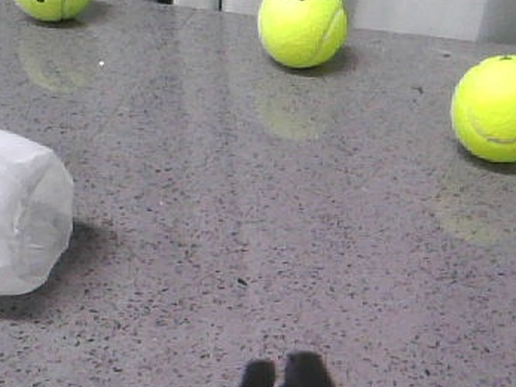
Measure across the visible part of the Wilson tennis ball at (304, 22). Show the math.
Actual span ≈ 6.6 cm
Endpoints: (258, 22), (345, 22)
Apparent span = 345 - 258 = 87 px
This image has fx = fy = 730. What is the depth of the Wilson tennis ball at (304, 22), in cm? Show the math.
Distance = focal length × actual span / apparent span = 730 × 6.6 / 87 = 55.4 cm
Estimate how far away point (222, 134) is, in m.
0.484
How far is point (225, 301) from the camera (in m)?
0.352
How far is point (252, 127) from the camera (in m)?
0.494
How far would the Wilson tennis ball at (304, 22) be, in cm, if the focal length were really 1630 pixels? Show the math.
Distance = focal length × actual span / apparent span = 1630 × 6.6 / 87 = 123.7 cm
